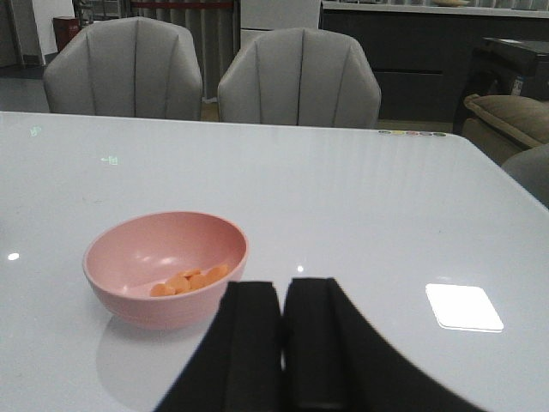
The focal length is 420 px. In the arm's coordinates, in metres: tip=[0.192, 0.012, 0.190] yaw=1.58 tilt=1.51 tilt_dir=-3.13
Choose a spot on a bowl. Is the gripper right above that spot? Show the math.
Bowl: at (146, 249)
Where the gripper would land: below the picture
Error right in the picture ≈ -0.120 m
Error up in the picture ≈ 0.232 m
Picture right, in the arm's axes = (cos(yaw), sin(yaw)) = (cos(1.58), sin(1.58)) = (-0.009, 1.000)
Picture up, in the arm's axes = (-sin(yaw), cos(yaw)) = (-1.000, -0.009)
Move = error right × picture right + error up × picture up = -0.120 × (-0.009, 1.000) + 0.232 × (-1.000, -0.009) = (-0.231, -0.122) m
Goal = tip + move = (0.192, 0.012) + (-0.231, -0.122) = (-0.039, -0.110) m
Distance to move = √((-0.231)² + (-0.122)²) = 0.261 m
Lined up (within 0.02 m)? 0.261 ≥ 0.02, so no
